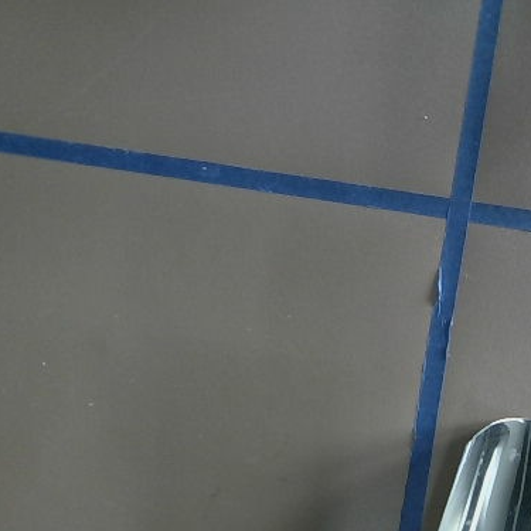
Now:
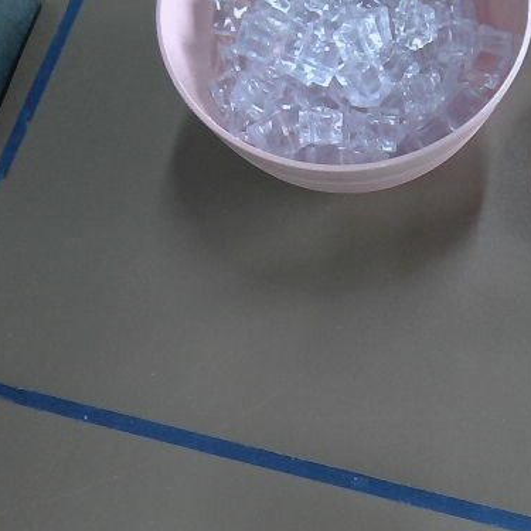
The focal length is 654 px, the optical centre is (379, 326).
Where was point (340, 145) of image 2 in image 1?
out of view
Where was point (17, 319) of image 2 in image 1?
out of view
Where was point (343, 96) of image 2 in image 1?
out of view
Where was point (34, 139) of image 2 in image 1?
out of view
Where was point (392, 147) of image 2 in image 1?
out of view
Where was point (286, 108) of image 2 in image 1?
out of view
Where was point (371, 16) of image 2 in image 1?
out of view
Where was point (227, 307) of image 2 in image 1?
out of view
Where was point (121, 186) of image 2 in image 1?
out of view
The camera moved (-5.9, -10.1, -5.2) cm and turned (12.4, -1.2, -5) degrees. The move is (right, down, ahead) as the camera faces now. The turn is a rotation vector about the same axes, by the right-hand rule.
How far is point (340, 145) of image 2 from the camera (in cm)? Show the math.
Same point in image 1: out of view, so can't triangulate
Depth: about 36.5 cm
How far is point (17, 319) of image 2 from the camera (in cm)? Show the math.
Same point in image 1: out of view, so can't triangulate
Depth: about 40.5 cm
